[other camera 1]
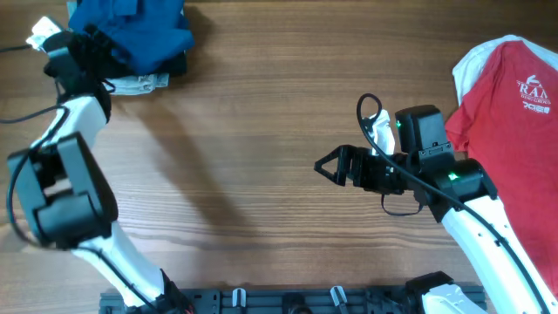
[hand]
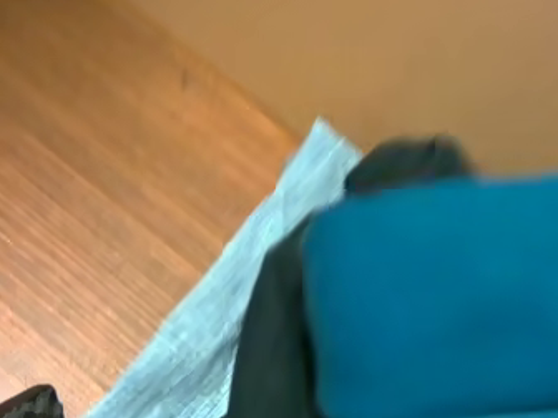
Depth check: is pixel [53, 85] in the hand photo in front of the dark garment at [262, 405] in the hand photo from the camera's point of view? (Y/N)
N
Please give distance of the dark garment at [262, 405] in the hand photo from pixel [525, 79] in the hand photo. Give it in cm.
around 18.7 centimetres
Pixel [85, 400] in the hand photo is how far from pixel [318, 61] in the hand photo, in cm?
around 21.5 centimetres
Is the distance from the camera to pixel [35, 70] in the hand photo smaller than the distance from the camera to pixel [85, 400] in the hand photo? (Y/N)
N
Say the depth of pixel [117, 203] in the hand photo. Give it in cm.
around 28.9 centimetres
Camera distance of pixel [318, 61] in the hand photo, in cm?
around 31.9 centimetres
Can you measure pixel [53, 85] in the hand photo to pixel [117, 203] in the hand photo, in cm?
around 9.6 centimetres
